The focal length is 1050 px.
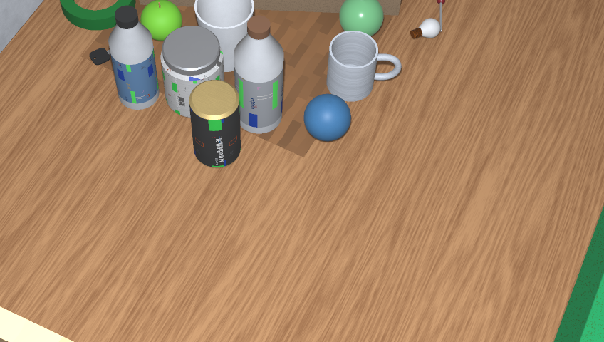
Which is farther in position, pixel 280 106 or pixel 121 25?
pixel 280 106

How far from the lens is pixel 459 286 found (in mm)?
1381

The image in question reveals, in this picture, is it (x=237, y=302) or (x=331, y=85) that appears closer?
(x=237, y=302)

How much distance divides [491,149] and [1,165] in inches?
27.04

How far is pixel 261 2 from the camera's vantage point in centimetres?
161.5

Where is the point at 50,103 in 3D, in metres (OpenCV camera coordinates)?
(-0.362, -0.097, 1.520)

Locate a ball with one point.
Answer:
(327, 117)

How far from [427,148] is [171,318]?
0.437 m

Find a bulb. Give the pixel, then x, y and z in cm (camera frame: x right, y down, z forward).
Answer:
(427,29), at (18.8, -21.3, 158.8)

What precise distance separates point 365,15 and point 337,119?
193 mm

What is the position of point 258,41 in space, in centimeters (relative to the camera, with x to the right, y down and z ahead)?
(-5.7, -16.7, 136.4)

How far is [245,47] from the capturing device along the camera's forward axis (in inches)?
54.23

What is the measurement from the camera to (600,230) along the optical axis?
2.191 m

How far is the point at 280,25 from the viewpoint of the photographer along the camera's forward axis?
161.4 centimetres

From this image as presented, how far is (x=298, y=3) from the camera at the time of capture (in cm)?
161.5

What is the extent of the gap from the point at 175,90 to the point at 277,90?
14.4 centimetres

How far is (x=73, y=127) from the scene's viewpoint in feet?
4.916

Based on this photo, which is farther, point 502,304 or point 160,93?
point 160,93

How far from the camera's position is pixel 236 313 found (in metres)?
1.350
